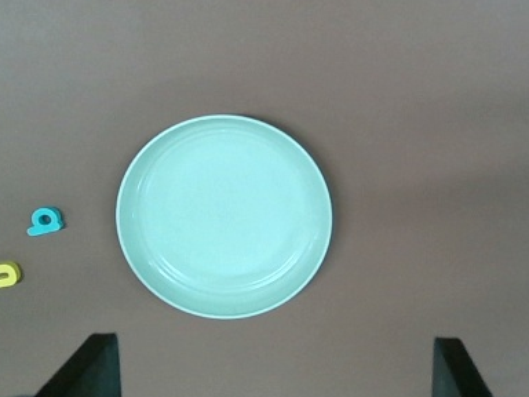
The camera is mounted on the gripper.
I'm curious how wide the blue plate is.
A) 117mm
B) 69mm
C) 198mm

C

How far from the camera would you say the blue plate is?
A) 513mm
B) 858mm

A

